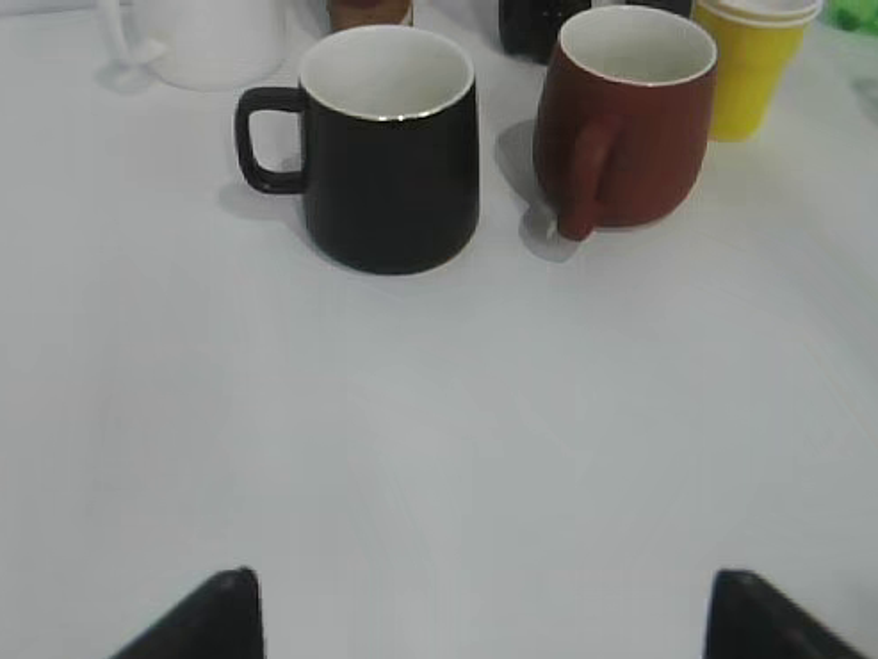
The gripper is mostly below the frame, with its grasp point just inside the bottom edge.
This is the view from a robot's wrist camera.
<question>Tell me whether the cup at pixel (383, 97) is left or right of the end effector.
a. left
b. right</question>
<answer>a.</answer>
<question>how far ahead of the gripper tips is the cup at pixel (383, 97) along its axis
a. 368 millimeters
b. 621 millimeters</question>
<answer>a.</answer>
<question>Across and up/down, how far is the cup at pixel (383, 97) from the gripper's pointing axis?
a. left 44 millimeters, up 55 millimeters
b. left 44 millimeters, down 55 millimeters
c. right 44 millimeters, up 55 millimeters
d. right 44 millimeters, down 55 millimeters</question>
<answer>a.</answer>
